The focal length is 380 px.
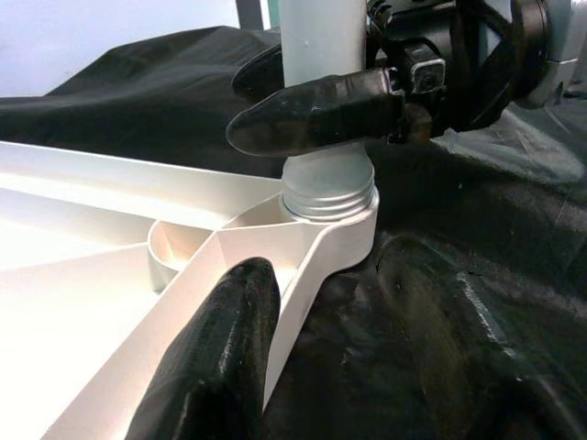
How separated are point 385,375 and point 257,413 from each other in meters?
0.11

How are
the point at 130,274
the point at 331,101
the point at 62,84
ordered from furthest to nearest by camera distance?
1. the point at 62,84
2. the point at 130,274
3. the point at 331,101

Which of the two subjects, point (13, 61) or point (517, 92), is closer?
point (517, 92)

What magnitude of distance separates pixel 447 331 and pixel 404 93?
0.356 feet

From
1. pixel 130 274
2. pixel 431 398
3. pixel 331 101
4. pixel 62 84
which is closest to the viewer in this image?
pixel 431 398

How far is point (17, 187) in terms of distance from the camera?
0.893ft

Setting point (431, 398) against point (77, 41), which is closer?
point (431, 398)

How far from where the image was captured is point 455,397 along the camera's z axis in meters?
0.06

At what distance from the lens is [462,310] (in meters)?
0.07

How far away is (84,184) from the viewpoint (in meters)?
0.26

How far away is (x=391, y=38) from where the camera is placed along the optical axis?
0.497 feet

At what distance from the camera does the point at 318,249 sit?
177 millimetres

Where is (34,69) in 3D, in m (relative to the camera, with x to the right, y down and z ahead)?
(-0.356, -0.202, 0.503)

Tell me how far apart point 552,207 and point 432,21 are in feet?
0.50

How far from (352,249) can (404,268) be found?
115mm

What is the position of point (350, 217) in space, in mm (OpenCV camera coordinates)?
(27, 0, 190)

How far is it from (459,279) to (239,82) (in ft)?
0.62

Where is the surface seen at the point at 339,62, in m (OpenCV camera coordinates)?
(0.018, -0.064, 0.154)

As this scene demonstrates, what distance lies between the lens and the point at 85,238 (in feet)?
0.78

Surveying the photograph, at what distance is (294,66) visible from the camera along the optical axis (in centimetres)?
16.0

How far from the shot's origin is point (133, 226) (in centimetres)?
22.3

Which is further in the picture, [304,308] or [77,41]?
[77,41]
